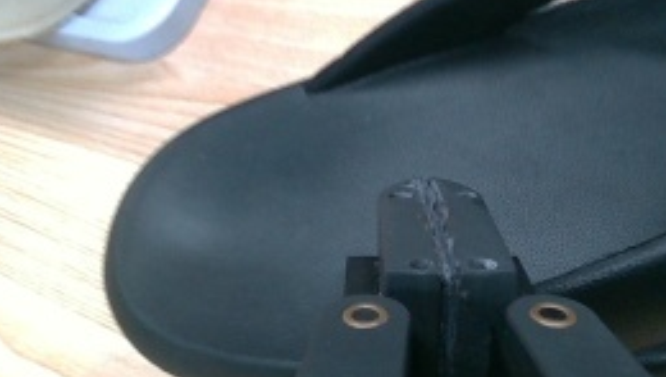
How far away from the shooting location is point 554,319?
0.234 feet

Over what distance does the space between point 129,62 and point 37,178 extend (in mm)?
57

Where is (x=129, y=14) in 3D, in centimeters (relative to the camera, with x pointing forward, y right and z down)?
(22.5, -7.9, -6.8)

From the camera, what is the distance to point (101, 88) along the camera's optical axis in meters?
0.230

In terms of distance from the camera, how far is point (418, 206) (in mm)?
100

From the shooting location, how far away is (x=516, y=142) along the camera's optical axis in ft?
0.499

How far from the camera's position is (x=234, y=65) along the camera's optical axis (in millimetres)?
214

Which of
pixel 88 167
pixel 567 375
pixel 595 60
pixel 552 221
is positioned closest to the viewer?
pixel 567 375

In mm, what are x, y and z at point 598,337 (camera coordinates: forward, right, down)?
(64, 32, 18)

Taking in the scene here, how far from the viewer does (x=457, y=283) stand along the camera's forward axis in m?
0.077

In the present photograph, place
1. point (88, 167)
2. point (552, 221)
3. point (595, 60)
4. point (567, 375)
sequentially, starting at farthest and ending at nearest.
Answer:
point (88, 167) > point (595, 60) > point (552, 221) > point (567, 375)

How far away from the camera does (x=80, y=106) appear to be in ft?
0.754

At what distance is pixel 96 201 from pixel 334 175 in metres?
0.096

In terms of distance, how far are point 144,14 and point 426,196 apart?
6.35 inches

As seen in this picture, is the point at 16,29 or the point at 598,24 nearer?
the point at 598,24

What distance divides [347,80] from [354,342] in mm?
123

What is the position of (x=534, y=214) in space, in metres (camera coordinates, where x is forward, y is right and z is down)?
(0.136, 0.051, 0.006)

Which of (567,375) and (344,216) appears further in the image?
(344,216)

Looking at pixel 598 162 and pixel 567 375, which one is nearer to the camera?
pixel 567 375

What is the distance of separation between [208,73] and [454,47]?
0.313ft

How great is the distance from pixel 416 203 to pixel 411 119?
7.0cm

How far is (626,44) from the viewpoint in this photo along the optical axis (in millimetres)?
155

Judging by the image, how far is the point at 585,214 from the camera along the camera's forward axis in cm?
13.1
